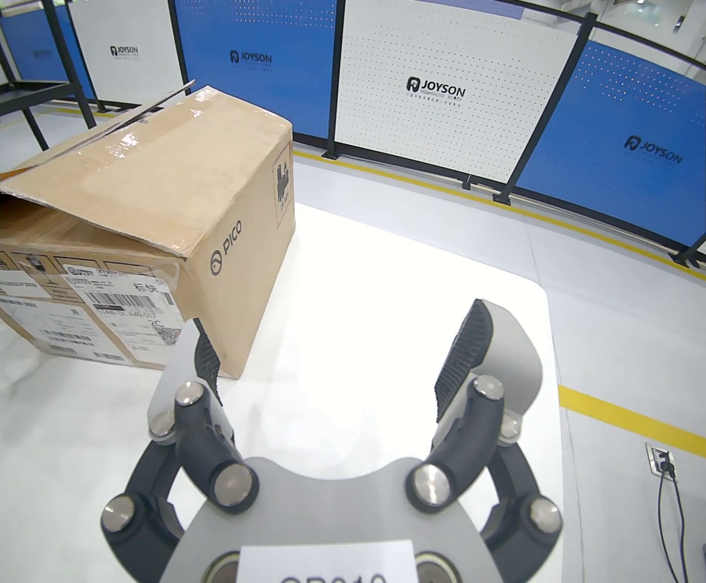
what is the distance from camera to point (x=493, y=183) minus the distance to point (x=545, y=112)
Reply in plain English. The extra depth of point (x=493, y=183) over point (x=545, y=112) is 0.4 m.
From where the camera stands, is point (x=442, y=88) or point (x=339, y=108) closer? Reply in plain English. Between point (x=339, y=108) and point (x=442, y=88), the nearer to the camera turns out to be point (x=442, y=88).
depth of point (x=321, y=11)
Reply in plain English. Point (x=321, y=11) has a depth from the camera of 1.7 m.
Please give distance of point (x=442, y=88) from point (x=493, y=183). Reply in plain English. Measured in 3D, the distance from point (x=442, y=88) to point (x=493, y=183) is 0.8 m.
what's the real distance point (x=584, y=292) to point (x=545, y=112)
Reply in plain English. Point (x=584, y=292) and point (x=545, y=112) are 1.2 m apart.
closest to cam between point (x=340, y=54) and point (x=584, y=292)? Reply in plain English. Between point (x=340, y=54) and point (x=584, y=292), the one closer to the camera is point (x=584, y=292).
